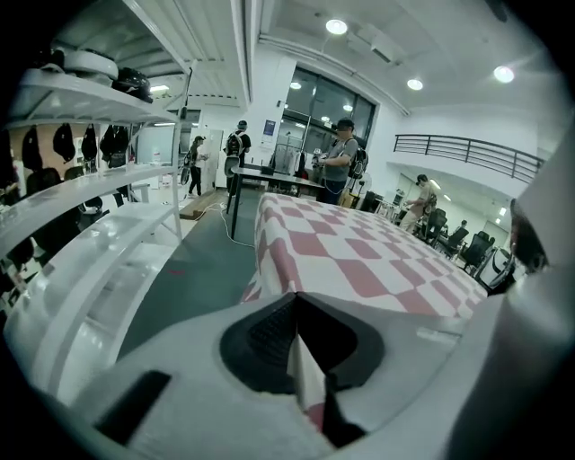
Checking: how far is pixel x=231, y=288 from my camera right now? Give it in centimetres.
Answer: 96.4
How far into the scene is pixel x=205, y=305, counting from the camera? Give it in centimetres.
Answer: 77.4
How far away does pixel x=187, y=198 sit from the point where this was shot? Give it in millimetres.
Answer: 2797
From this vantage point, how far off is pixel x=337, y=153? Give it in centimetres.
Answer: 155.5
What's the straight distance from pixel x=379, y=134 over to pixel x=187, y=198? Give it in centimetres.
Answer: 683.4
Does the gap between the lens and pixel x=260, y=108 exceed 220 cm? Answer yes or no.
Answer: Yes
